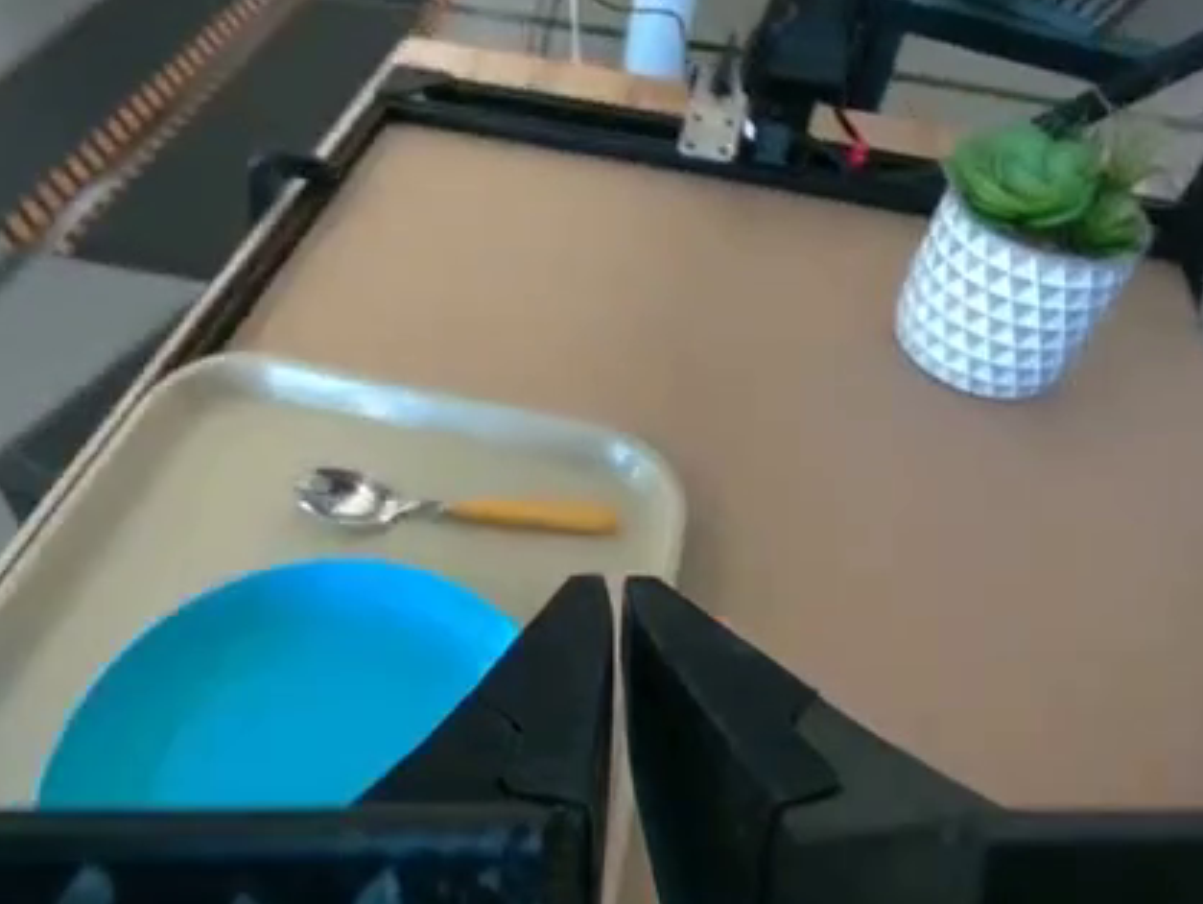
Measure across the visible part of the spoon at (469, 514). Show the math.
Actual span ≈ 19.2 cm
Endpoints: (297, 491), (607, 533)
Span in pixels = sqrt((607 - 297)^2 + (533 - 491)^2) = 313 px
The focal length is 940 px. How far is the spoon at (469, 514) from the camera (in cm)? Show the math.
Distance = focal length * actual span / span in pixels = 940 * 19.2 / 313 = 57.7 cm
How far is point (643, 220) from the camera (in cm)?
80.3
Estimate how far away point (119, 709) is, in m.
0.456
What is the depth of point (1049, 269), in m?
0.589
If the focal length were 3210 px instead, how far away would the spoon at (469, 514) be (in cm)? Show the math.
Distance = focal length * actual span / span in pixels = 3210 * 19.2 / 313 = 196.9 cm
